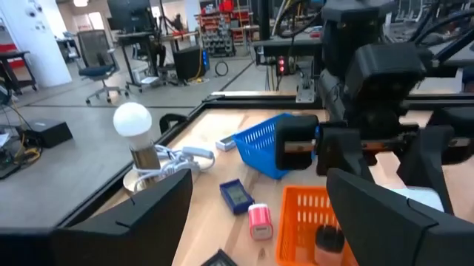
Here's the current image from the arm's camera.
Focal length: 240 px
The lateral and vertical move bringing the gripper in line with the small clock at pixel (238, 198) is 0 inches to the left and 6 inches down.
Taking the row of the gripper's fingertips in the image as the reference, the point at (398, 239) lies below it.
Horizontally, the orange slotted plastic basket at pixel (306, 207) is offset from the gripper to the right.
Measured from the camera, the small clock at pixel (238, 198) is 14 inches away.
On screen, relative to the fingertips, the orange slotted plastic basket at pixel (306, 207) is lower.
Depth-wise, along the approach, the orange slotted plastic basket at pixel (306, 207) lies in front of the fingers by 6 inches.
